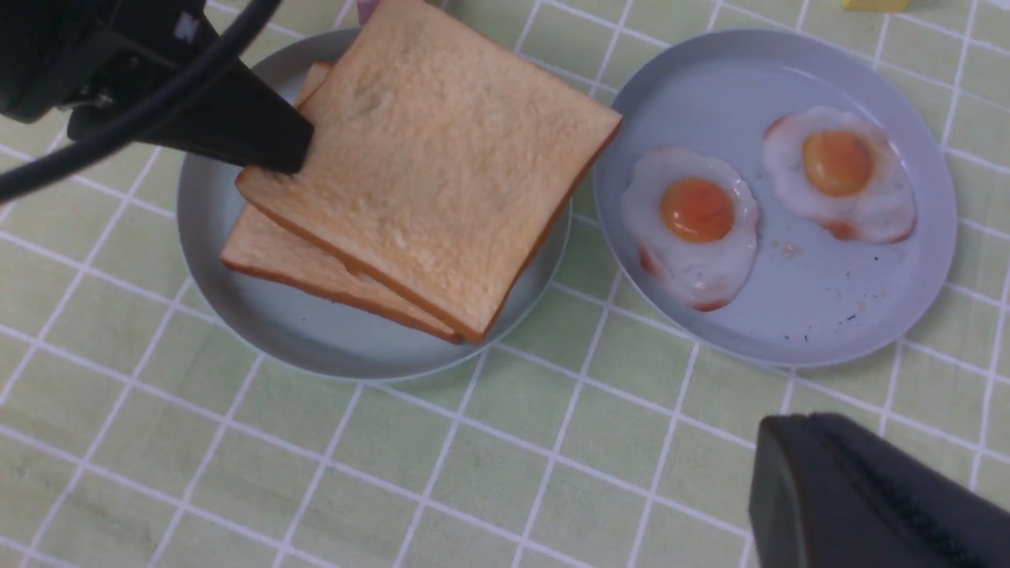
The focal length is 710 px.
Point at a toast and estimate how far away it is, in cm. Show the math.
Position in the image: (461, 139)
Endpoints: (320, 87), (548, 232)
Span in pixels = √((548 − 320)² + (232 − 87)²) = 270 px
True span ≈ 11.5 cm
Distance from the camera = focal length × true span ÷ span in pixels = 710 × 11.5 ÷ 270 = 30.2 cm
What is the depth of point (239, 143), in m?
0.266
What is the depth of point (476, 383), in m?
0.339
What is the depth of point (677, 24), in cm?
41.4
